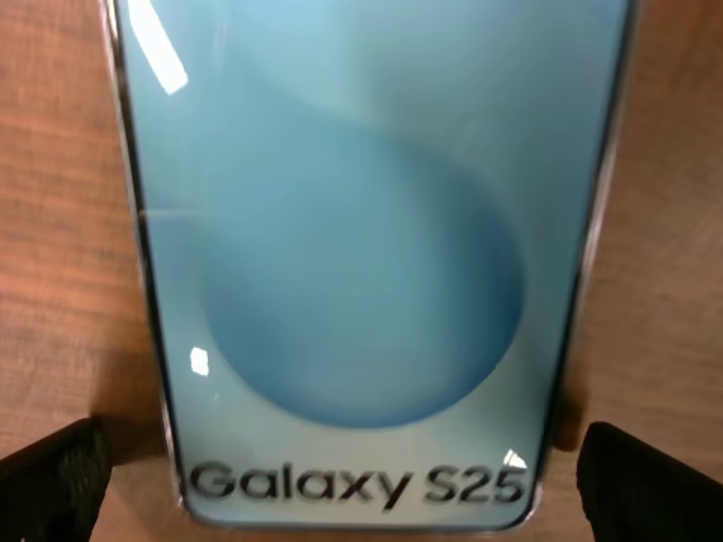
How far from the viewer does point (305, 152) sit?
2.79 inches

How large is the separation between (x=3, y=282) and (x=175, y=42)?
0.173 feet

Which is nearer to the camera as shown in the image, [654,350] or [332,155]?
[332,155]

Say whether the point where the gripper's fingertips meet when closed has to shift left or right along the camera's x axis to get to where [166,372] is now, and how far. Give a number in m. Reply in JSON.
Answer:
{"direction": "left", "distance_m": 0.031}

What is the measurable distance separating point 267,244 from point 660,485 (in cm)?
6.9

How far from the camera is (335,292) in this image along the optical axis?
0.260ft

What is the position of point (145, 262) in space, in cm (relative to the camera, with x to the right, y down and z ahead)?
(-3.4, -0.1, 7.7)

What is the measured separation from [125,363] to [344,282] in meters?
0.045

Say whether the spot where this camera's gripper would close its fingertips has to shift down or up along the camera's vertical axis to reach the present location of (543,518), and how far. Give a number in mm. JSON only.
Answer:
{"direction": "down", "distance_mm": 20}

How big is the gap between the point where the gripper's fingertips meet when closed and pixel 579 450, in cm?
4.8

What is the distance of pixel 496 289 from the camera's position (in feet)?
0.264

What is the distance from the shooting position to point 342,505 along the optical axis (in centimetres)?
9.4

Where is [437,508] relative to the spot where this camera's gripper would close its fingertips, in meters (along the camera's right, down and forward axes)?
(0.018, 0.012, 0.000)

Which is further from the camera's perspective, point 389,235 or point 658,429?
point 658,429

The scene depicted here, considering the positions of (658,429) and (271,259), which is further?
(658,429)

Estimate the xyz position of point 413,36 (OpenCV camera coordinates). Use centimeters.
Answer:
(0.7, -3.1, 6.5)

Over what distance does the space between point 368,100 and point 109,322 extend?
0.059 m

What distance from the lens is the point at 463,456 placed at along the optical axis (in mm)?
91

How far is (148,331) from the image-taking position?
0.285 feet

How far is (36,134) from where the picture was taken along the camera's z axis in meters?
0.074

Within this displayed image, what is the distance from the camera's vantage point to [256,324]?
3.16 inches

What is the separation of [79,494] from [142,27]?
0.253ft

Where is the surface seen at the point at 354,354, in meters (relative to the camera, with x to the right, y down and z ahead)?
(-0.001, 0.014, 0.083)

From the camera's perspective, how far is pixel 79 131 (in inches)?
2.93
